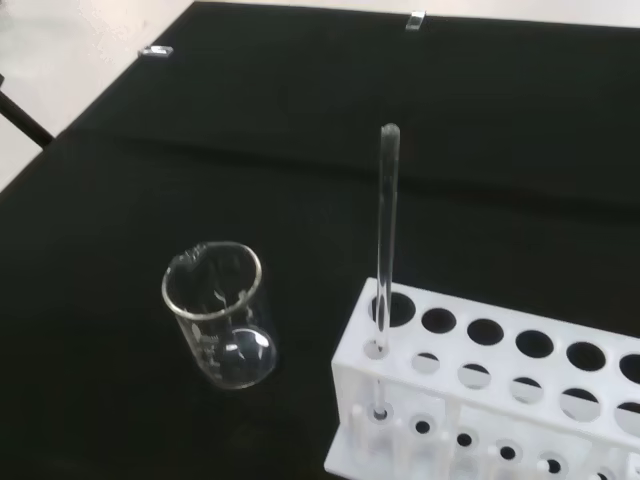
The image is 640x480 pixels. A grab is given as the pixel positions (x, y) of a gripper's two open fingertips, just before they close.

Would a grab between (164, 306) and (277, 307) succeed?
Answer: Yes

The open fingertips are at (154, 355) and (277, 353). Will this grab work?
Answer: No

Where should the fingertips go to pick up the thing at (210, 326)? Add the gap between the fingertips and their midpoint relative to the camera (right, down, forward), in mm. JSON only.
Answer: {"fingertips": [[158, 326], [280, 281]], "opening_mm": 89, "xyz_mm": [-72, 44, 433]}

